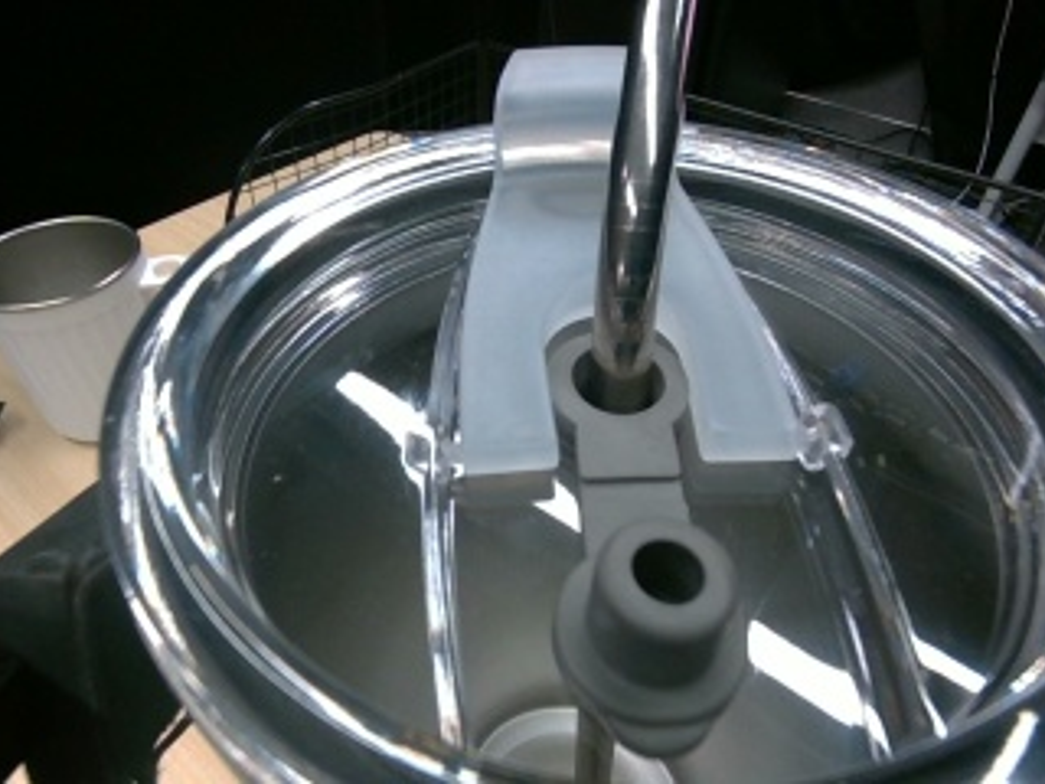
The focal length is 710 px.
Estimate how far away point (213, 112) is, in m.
1.218
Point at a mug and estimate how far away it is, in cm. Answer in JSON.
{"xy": [57, 318], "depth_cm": 34.1}
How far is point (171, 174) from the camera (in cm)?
119.8
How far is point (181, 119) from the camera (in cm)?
117.4
